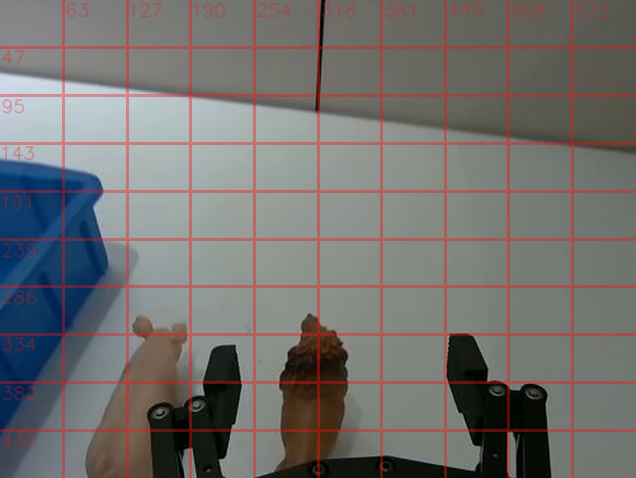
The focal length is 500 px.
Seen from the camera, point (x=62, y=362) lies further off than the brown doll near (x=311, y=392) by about 73 mm.
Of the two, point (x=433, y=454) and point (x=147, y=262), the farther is point (x=147, y=262).
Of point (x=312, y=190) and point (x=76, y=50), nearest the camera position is point (x=312, y=190).
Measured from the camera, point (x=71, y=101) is 537 mm away.
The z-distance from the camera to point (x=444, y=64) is 498 mm.
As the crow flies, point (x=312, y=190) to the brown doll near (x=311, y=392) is 241 mm.
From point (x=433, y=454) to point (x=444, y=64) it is 374 mm.
